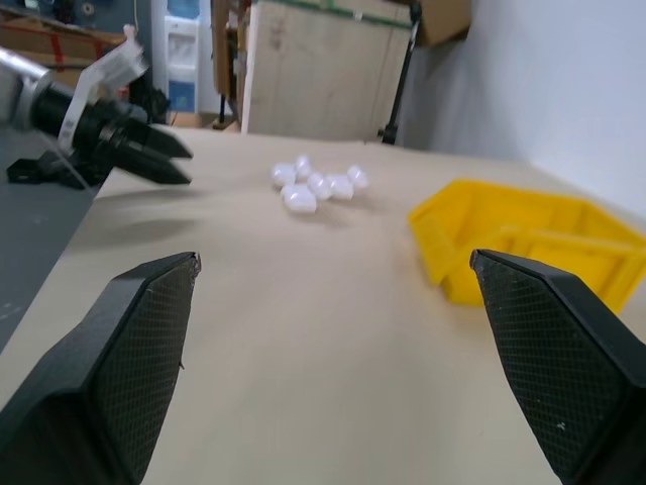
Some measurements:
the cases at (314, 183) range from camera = 46.9 cm
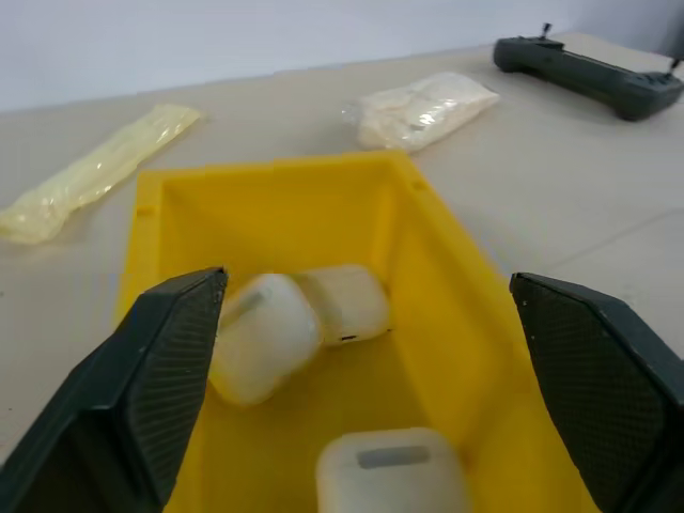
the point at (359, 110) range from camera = 39.5 cm
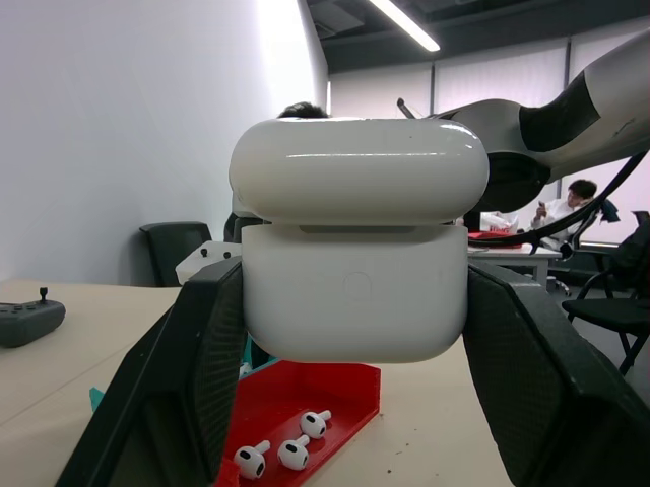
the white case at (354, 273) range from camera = 8.6 cm
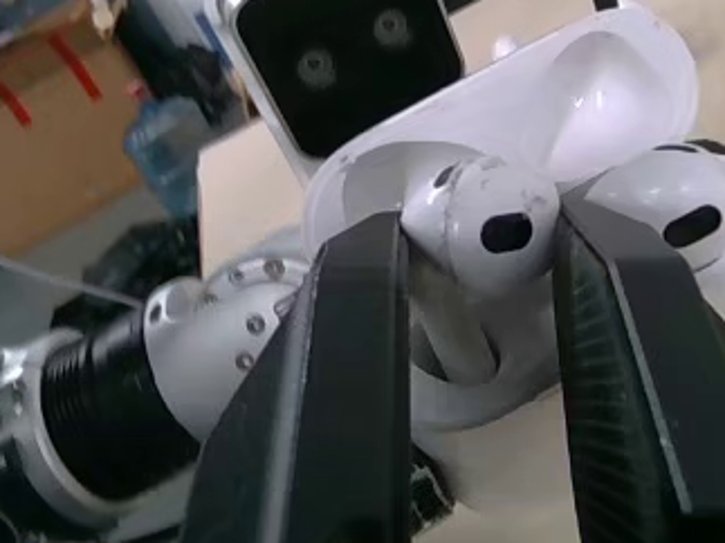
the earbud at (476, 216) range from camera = 9.3 cm
